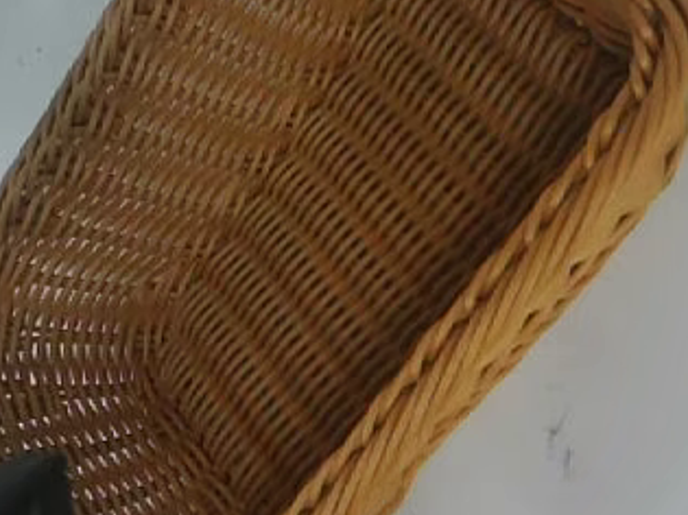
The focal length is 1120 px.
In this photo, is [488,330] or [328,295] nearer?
[488,330]

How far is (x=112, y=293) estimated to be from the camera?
0.441 meters

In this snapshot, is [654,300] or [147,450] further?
[147,450]

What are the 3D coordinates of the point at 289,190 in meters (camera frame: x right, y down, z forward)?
(-0.020, -0.025, 0.422)

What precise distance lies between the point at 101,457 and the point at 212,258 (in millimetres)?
85

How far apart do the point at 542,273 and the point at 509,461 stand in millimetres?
94

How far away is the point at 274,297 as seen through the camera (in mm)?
421

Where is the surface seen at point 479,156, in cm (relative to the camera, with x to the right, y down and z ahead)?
(4.5, -3.4, 37.0)

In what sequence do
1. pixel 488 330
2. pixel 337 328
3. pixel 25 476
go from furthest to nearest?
pixel 337 328 → pixel 488 330 → pixel 25 476

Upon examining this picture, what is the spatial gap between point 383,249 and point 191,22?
0.333ft

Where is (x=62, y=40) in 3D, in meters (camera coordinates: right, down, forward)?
(-0.128, -0.100, 0.527)

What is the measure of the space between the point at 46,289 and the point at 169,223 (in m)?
0.050

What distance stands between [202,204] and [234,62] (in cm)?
5.9

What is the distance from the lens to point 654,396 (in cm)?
32.5

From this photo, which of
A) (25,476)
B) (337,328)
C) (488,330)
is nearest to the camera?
(25,476)

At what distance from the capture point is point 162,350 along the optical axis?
17.89 inches

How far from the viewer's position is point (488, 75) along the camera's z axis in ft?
1.221

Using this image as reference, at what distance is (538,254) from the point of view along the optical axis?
0.276 m

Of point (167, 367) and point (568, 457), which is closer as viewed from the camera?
point (568, 457)

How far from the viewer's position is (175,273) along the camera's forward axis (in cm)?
44.8

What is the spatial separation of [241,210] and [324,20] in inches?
3.19

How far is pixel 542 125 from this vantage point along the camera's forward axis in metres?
0.356

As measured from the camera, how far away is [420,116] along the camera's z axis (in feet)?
1.272
